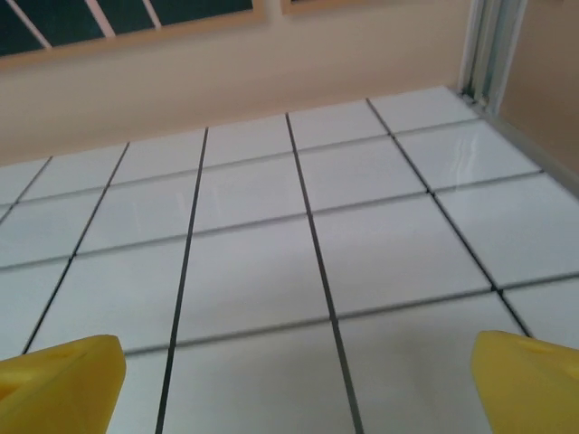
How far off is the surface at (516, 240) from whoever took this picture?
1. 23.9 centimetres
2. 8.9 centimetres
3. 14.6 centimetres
1.
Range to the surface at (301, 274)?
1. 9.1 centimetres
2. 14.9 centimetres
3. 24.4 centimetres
3.
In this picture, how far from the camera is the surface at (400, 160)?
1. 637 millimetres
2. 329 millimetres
2.
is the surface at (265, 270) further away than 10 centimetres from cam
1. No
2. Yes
2.
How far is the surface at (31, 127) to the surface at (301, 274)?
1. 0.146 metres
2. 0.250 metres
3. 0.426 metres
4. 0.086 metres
3.
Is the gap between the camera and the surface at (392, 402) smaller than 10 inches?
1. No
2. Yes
2.
